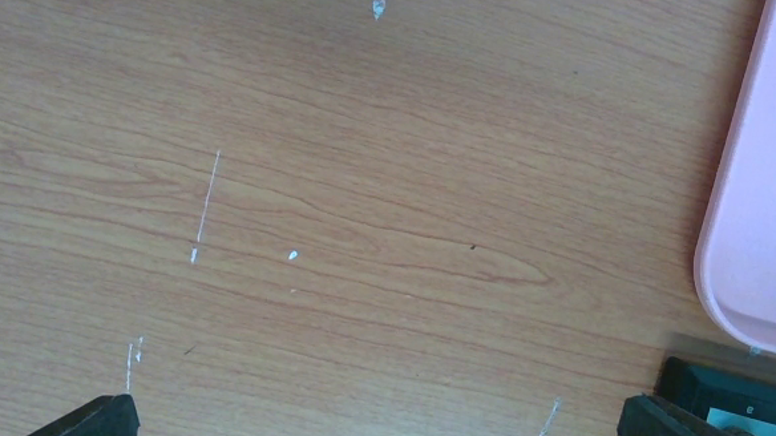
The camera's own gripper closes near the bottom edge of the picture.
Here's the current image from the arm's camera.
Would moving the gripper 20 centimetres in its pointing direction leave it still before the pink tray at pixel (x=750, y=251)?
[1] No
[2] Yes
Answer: [1]
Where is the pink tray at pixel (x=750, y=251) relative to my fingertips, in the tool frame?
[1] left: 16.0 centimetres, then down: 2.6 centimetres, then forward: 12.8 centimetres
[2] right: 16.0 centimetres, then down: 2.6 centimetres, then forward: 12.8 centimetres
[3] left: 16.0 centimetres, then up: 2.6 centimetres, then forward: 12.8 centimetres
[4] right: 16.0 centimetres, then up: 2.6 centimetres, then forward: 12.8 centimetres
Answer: [2]
